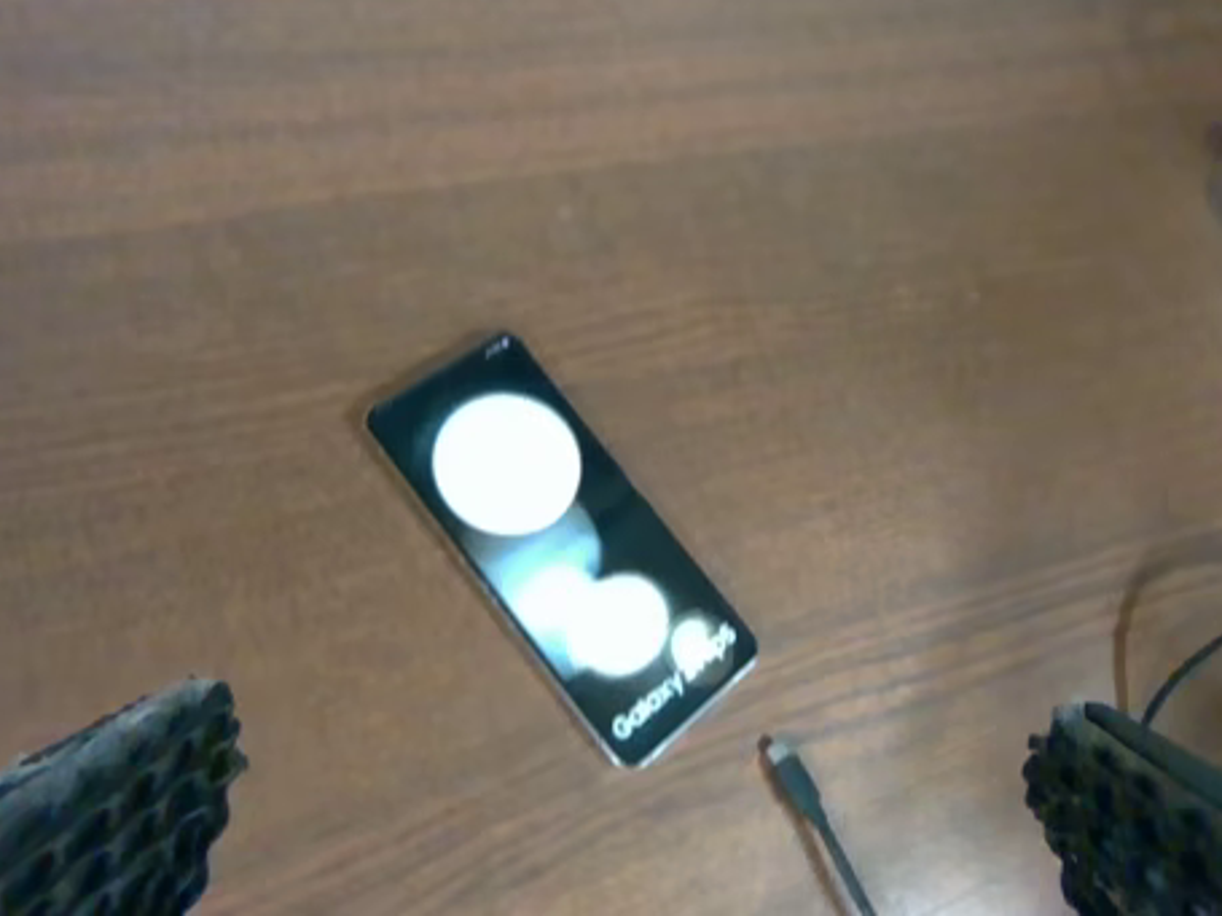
What's the end-to-end length of the phone near 643,646? Answer: Around 16.4cm.
Before I do anything, I need to know how wide the phone near 643,646 is. Answer: Around 6.9cm.
